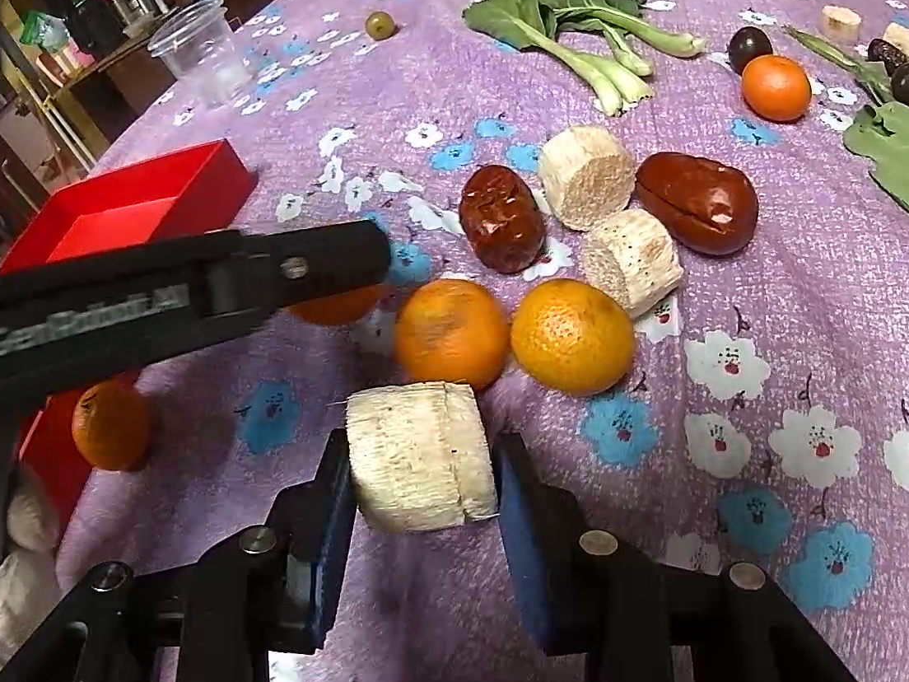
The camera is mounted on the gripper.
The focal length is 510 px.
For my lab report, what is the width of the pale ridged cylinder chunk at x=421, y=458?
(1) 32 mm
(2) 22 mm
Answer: (1) 32 mm
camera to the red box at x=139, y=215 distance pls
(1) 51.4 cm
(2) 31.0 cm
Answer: (2) 31.0 cm
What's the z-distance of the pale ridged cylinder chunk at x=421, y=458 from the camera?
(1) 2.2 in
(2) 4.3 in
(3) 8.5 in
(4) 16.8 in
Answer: (2) 4.3 in
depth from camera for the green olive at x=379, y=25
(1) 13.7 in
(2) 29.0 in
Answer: (1) 13.7 in
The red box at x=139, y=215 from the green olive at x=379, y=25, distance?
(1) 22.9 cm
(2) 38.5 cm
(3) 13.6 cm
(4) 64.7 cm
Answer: (1) 22.9 cm
